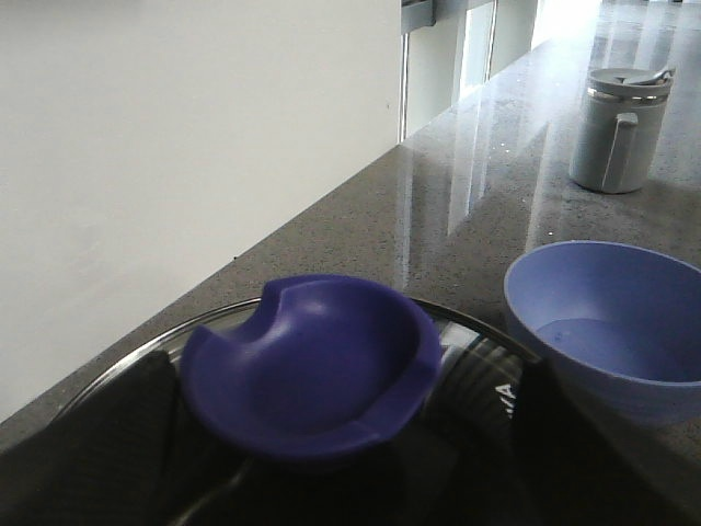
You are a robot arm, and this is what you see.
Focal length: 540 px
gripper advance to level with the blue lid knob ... 0.7 inches
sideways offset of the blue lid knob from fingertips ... 0.4 inches to the left
